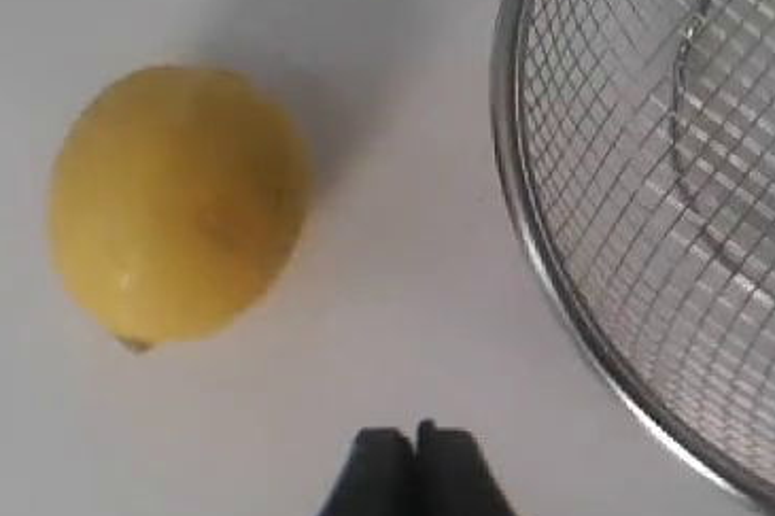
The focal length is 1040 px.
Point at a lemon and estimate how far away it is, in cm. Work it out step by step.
Location: (183, 179)
Endpoints: (87, 309), (260, 94)
Span in pixels = √((260 − 87)² + (309 − 94)²) = 276 px
True span ≈ 6.2 cm
Distance from the camera = focal length × true span ÷ span in pixels = 1040 × 6.2 ÷ 276 = 23.4 cm
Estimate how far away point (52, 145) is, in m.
0.286
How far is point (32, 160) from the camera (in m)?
0.285
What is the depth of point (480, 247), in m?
0.276
